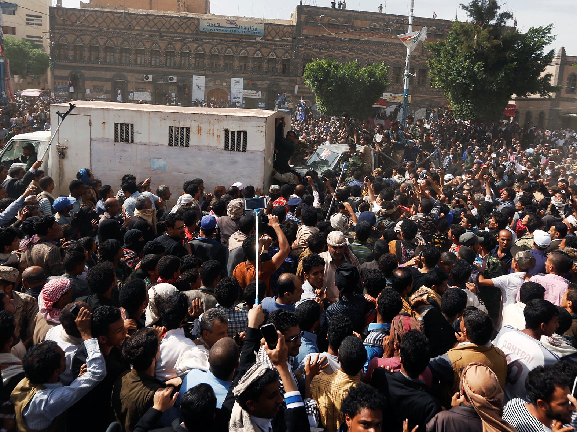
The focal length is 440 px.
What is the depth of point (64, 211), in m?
5.621
